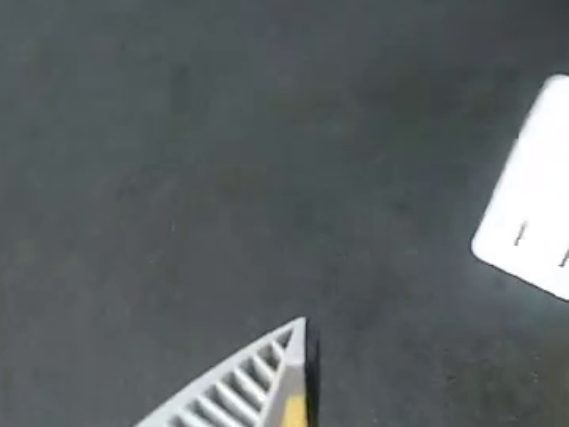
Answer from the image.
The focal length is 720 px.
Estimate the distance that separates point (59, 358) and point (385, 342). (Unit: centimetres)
9.5
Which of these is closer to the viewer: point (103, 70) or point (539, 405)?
point (539, 405)
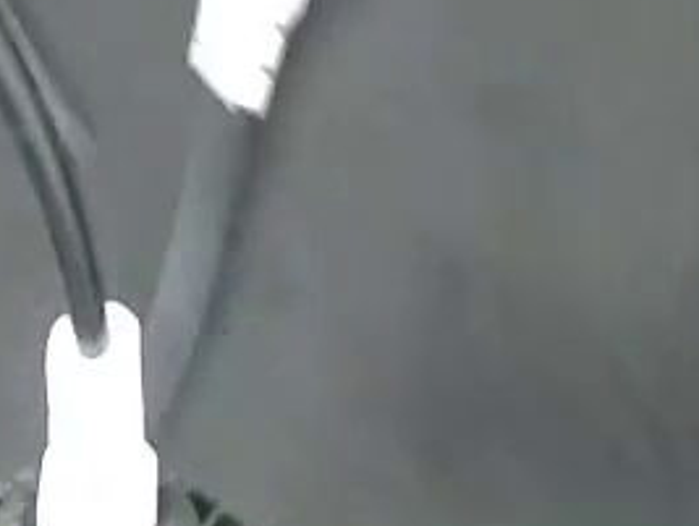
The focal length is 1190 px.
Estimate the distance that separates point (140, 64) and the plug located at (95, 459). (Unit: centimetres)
11.1
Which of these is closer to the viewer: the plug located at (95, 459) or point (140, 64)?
plug located at (95, 459)
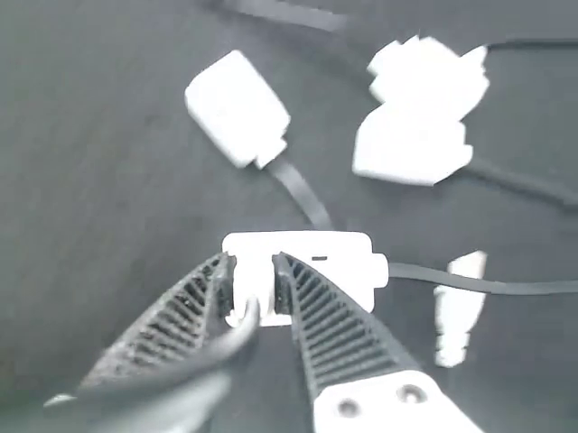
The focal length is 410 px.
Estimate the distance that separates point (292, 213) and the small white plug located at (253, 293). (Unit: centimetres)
10.2
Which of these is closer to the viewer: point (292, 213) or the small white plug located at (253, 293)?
small white plug located at (253, 293)
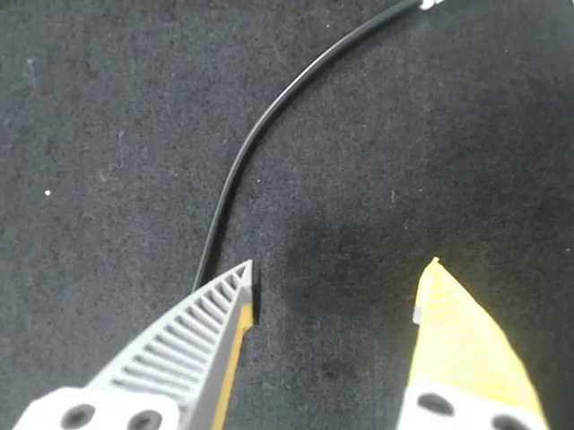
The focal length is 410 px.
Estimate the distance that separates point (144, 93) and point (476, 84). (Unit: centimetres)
11.6
